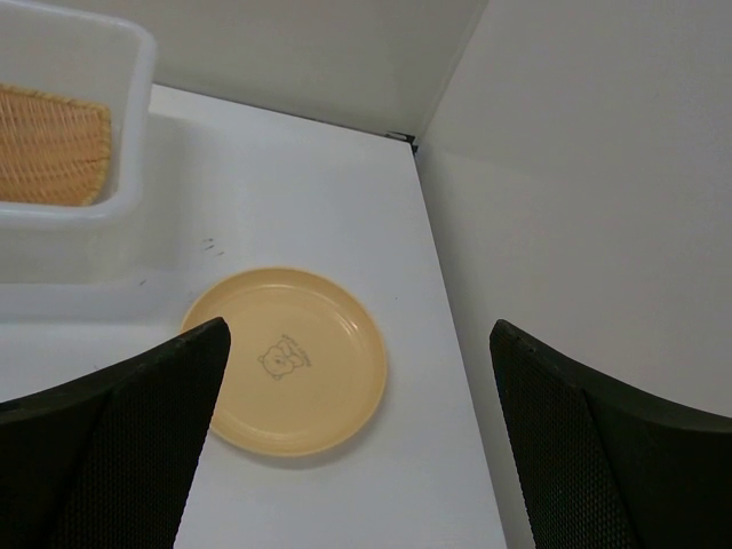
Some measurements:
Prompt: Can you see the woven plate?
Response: yes

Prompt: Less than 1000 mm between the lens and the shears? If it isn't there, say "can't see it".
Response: can't see it

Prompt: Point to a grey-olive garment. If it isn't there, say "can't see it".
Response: can't see it

